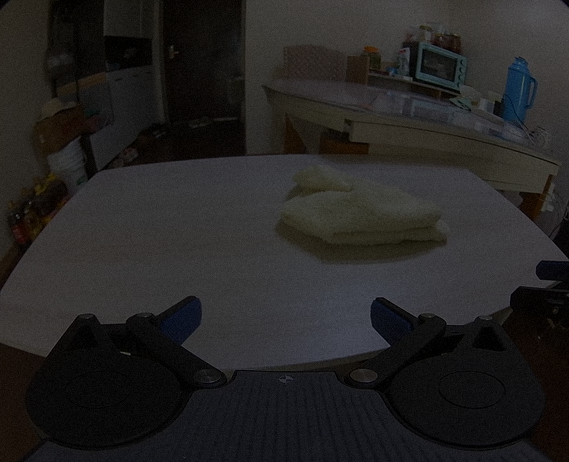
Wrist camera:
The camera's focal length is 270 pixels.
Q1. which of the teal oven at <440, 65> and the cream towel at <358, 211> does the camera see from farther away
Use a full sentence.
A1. In this photo, of the teal oven at <440, 65> and the cream towel at <358, 211>, the more distant one is the teal oven.

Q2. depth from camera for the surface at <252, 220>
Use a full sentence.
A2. The distance from the camera to the surface at <252, 220> is 29.7 centimeters.

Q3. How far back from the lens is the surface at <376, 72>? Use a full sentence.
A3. The camera is separated from the surface at <376, 72> by 144.1 centimeters.

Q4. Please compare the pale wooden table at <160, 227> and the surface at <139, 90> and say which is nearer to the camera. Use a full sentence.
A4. Between the pale wooden table at <160, 227> and the surface at <139, 90>, the one that comes first in depth is the pale wooden table at <160, 227>.

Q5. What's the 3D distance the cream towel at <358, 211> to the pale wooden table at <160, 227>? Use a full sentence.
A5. The segment joining the cream towel at <358, 211> and the pale wooden table at <160, 227> has a length of 21.7 centimeters.

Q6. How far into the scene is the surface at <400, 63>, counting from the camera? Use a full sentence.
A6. Seen from the camera, the surface at <400, 63> lies at a depth of 144.5 centimeters.

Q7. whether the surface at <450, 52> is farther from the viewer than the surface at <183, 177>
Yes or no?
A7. yes

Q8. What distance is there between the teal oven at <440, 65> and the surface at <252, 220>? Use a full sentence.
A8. The teal oven at <440, 65> and the surface at <252, 220> sit about 194.9 centimeters from each other.

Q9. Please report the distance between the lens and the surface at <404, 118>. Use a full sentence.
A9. The surface at <404, 118> lies at roughly 43.9 centimeters from the camera.

